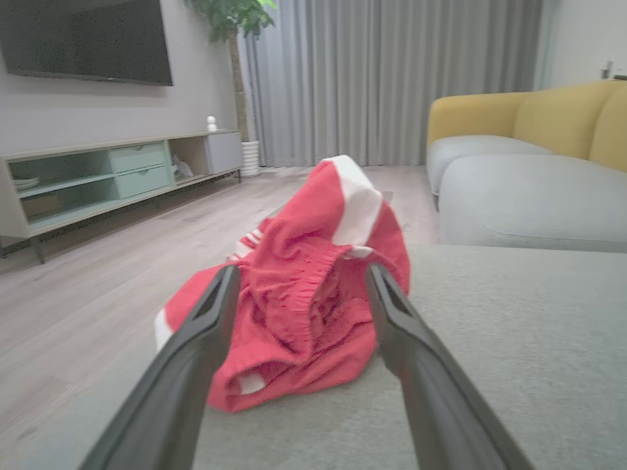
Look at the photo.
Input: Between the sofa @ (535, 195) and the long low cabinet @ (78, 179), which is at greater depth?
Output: the long low cabinet
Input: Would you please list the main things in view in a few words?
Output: Red and white garment, sofa, cabinet, TV, plant, curtains
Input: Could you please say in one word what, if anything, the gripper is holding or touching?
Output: Unclear
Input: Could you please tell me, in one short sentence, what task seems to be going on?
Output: The gripper seems to be about to pick up or fold a piece of clothing.
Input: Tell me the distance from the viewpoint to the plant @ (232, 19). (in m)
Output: 3.03 m
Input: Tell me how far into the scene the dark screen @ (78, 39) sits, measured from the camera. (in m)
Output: 1.80 m
